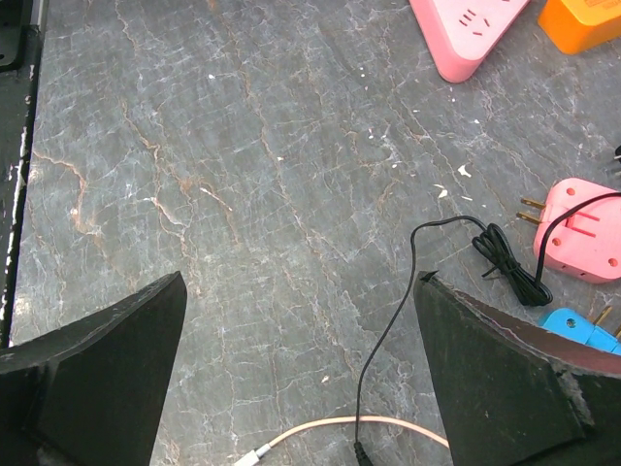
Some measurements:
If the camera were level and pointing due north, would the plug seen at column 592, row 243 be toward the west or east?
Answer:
East
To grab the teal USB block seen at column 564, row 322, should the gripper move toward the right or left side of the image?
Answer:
Right
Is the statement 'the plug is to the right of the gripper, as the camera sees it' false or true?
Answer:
True
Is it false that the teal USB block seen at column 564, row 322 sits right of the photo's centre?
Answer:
No
